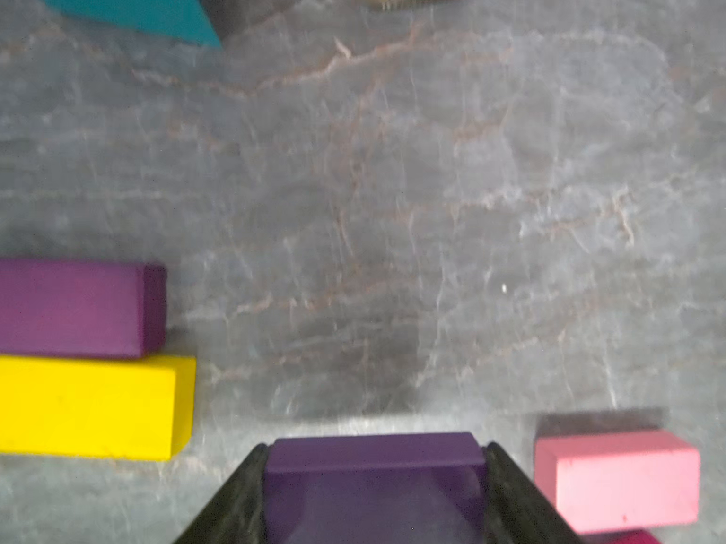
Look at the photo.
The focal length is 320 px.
**Question:** Can you estimate how far the surface at (x=68, y=30) is from the surface at (x=36, y=451)? (in centimetres) Number only.
**Answer:** 13.5

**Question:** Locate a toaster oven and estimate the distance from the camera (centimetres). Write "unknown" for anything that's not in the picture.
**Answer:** unknown

